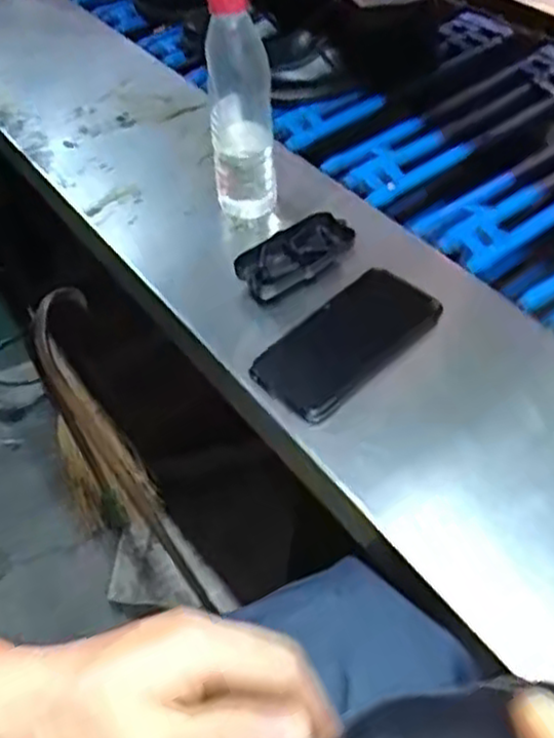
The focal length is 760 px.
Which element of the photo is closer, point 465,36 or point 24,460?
point 465,36

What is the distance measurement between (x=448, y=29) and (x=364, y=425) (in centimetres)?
74.7

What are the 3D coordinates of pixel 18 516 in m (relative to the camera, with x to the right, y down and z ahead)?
(-0.502, 0.286, 1.488)

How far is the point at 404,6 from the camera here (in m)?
0.945

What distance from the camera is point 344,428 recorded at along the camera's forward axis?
581mm

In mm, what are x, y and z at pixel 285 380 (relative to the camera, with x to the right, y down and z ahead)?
(7, 8, 596)

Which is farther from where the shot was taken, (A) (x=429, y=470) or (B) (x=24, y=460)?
(B) (x=24, y=460)

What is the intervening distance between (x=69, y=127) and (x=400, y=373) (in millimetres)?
535

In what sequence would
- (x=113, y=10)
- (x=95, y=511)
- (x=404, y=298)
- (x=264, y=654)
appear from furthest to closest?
1. (x=95, y=511)
2. (x=113, y=10)
3. (x=404, y=298)
4. (x=264, y=654)

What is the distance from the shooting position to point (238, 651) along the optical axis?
306 mm

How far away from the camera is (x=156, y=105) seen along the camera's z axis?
95.1cm

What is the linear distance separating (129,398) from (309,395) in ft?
3.263

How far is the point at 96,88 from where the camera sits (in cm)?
95.0

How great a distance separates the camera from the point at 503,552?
0.513m

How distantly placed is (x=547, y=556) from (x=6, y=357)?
1.366 metres

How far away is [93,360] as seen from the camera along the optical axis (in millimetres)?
1488

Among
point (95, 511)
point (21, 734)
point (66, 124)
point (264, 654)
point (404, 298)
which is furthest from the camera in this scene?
point (95, 511)

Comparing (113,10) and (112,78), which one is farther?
(113,10)

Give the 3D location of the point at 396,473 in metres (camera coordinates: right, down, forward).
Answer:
(0.086, 0.075, 0.558)

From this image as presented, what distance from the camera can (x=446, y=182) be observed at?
863 mm

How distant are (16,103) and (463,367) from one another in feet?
2.272

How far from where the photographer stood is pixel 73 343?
1463mm

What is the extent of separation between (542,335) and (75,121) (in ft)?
1.959
